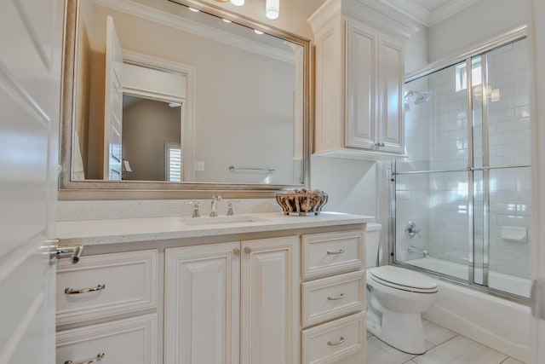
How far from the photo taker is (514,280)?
7.01ft

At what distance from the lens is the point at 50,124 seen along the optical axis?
592 millimetres

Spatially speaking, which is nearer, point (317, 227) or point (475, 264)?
point (317, 227)

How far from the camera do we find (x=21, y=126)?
0.40 metres

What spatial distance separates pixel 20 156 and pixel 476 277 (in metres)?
2.76

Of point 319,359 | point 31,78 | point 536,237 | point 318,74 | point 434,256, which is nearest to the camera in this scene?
point 536,237

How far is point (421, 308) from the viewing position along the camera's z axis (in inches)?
64.4

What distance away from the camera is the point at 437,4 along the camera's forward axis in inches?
103

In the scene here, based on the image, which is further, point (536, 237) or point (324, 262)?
point (324, 262)

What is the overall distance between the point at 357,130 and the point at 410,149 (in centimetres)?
114

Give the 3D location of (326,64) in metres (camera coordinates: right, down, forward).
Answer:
(0.39, -0.85, 1.85)

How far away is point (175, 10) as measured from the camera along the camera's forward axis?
151 cm

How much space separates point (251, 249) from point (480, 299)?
71.3 inches

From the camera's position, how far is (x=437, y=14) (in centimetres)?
269

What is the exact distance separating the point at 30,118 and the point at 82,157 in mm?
971

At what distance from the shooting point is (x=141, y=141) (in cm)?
142

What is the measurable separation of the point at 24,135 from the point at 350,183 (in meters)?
2.02

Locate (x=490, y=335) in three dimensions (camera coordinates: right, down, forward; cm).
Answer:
(148, 104, 174)

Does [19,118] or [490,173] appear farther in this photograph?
[490,173]

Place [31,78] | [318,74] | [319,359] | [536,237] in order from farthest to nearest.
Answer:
[318,74] → [319,359] → [31,78] → [536,237]

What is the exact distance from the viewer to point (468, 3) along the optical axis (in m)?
2.45

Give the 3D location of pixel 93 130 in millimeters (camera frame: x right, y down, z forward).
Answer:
(-909, -259, 1299)

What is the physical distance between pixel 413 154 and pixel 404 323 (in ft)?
5.28
